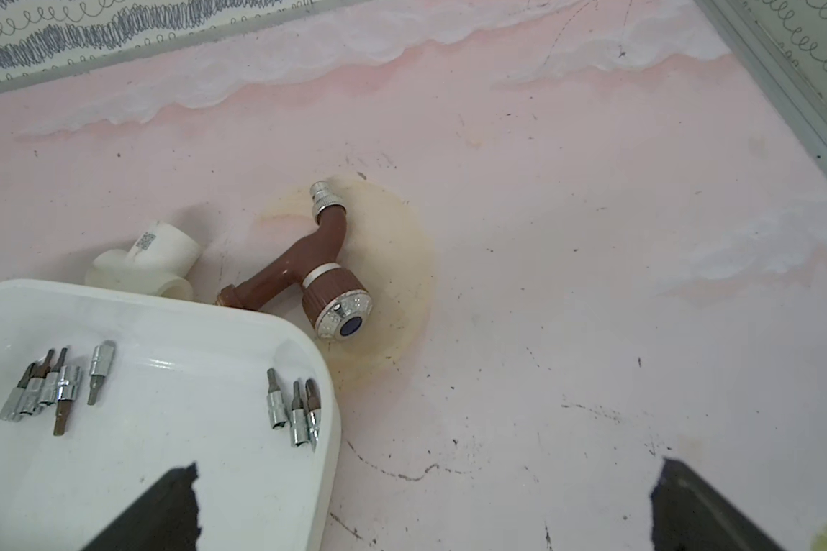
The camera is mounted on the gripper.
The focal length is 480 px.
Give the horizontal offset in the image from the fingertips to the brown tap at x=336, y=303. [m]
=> 0.050 metres to the left.
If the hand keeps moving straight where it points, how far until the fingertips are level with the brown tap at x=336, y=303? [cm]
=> 16.6 centimetres.
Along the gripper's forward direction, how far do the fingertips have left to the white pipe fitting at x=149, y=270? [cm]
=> 19.8 centimetres.
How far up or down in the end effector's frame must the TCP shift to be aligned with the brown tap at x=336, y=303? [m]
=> 0.080 metres down.
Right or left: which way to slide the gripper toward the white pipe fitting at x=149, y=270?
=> Left.
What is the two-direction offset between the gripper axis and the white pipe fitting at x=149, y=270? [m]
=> 0.175 metres to the left, 0.081 metres down.
